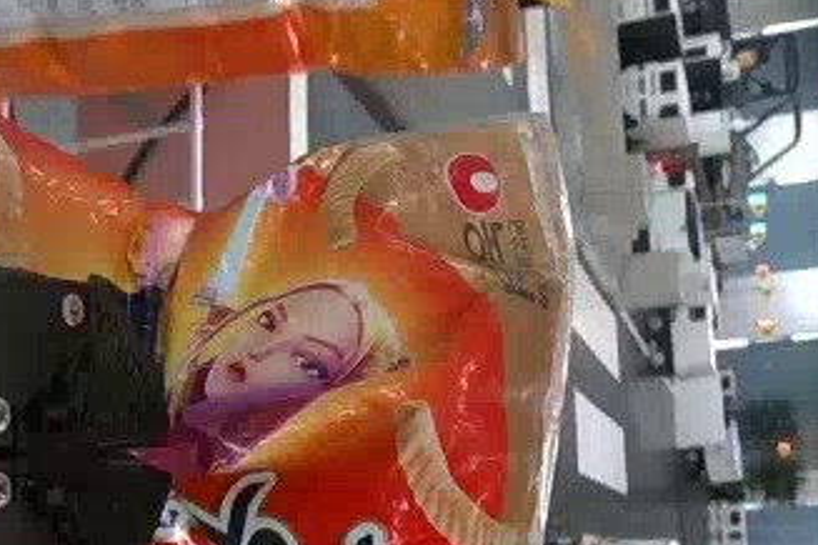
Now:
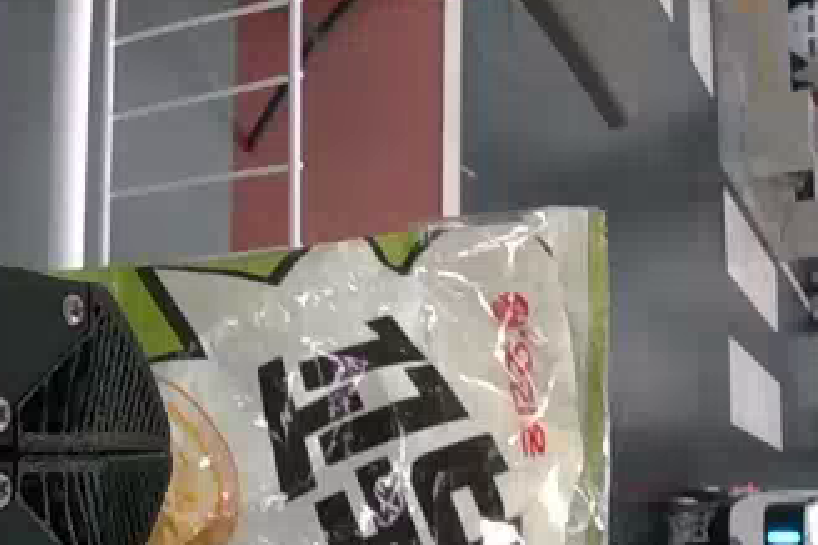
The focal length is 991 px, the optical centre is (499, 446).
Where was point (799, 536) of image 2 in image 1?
out of view
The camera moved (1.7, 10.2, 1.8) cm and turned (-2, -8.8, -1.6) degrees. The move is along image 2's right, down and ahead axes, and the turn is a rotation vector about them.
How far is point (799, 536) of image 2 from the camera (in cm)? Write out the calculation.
Match in image 1: out of view, so can't triangulate
Estimated depth ≈ 392.2 cm
